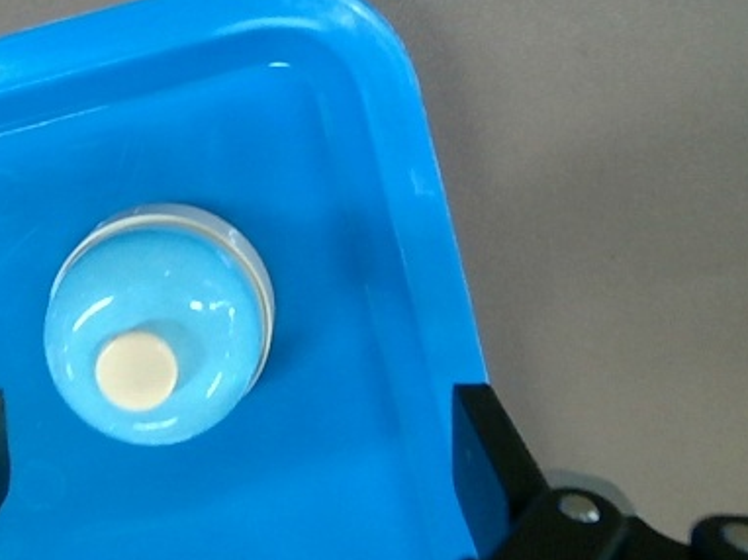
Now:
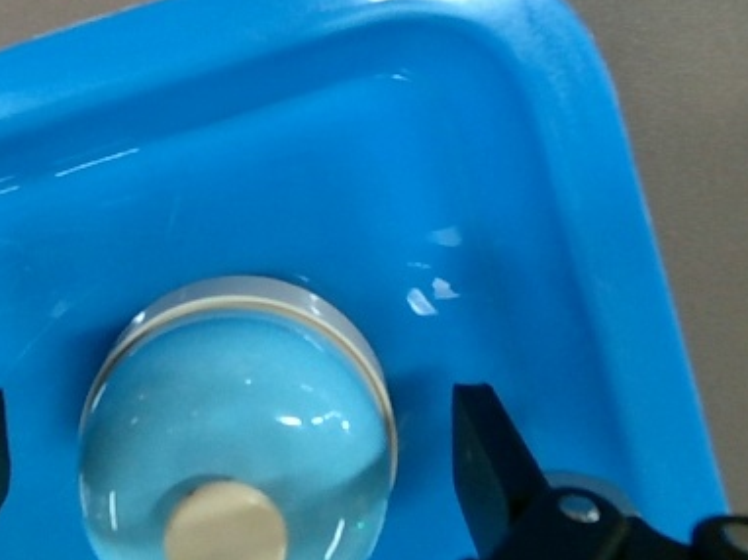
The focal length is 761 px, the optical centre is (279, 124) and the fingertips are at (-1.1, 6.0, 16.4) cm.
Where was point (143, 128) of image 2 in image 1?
[106, 93]
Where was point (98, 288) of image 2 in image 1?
[69, 206]
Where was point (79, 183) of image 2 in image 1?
[57, 131]
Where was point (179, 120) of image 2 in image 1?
[133, 88]
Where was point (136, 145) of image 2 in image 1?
[102, 105]
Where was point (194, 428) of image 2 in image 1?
[125, 301]
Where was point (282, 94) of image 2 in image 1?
[211, 74]
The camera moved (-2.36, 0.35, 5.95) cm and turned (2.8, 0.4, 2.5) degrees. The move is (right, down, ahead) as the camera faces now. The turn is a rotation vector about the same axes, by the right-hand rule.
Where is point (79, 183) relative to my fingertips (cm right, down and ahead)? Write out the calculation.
In image 1: (57, 131)
Lens distortion: small
Without the rotation = (57, 131) rotated by (-2.8, -0.4, -2.5) degrees = (52, 178)
Disparity in x = 52 - 79 = -27 px
Pixels from centre = 52 - 279 = -227 px
Depth = (focal length * move right - pixels from centre * move ahead) / disparity = (761 * (-2.36) - (-227) * 5.95) / (-27) = (-1795.96 - (-1350.65)) / (-27) = -445.31 / (-27) = 16.5 cm
Right of the camera = (x - centre x) * depth / focal length = (79 - 279) * 16.5 / 761 = -4.3 cm
Down from the camera = (y - centre y) * depth / focal length = (183 - 124) * 16.5 / 761 = 1.3 cm
Offset = (right, down, depth) - fingertips = (-4.3, 1.3, 16.5) - (-1.1, 6.0, 16.4) = (-3.2, -4.7, 0.1) cm
Between the fingers? no
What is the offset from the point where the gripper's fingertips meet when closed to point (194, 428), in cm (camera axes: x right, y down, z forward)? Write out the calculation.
In image 1: (125, 301)
Lens distortion: small
Without the rotation = (125, 301) rotated by (-2.8, -0.4, -2.5) degrees = (126, 348)
Disparity in y = 348 - 428 = -80 px
Pixels from centre = 348 - 124 = 224 px
Depth = (focal length * move down - pixels from centre * move ahead) / disparity = (761 * 0.35 - 224 * 5.95) / (-80) = (266.35 - 1332.8) / (-80) = -1066.45 / (-80) = 13.3 cm
Right of the camera = (x - centre x) * depth / focal length = (194 - 279) * 13.3 / 761 = -1.5 cm
Down from the camera = (y - centre y) * depth / focal length = (428 - 124) * 13.3 / 761 = 5.3 cm
Offset = (right, down, depth) - fingertips = (-1.5, 5.3, 13.3) - (-1.1, 6.0, 16.4) = (-0.4, -0.7, -3.1) cm
Between the fingers? maybe
